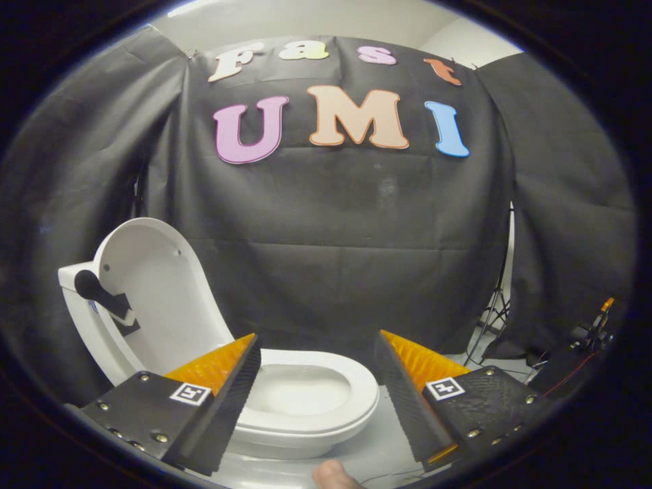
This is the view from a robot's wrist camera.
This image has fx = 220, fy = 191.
[request] In terms of distance from the camera, does the thin black tripod stand at pixel (492, 320) exceed point (439, 298)? (yes/no)
[reply] Yes
[request] Estimate the distance between the camera and the white glossy toilet seat at pixel (319, 394).
[reply] 411 millimetres
[request] How far into the scene is point (177, 383), counting from the camera?
[reply] 64 millimetres
[request] Along the viewing direction, how far away is point (180, 116)?
[reply] 690 millimetres
[request] camera to point (159, 190) distance pls
[reply] 667 millimetres
